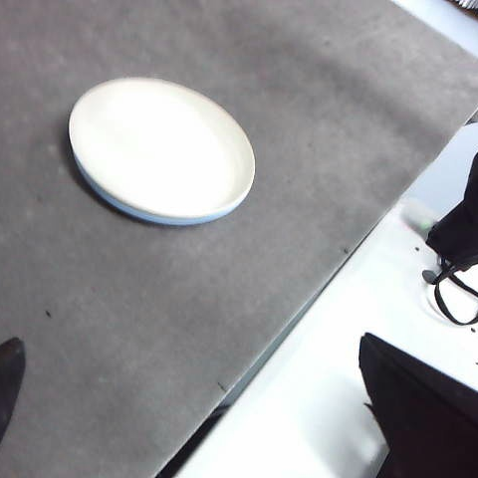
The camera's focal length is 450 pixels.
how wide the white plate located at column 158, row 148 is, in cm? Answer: 20.1
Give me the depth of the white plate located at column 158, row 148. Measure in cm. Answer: 51.0
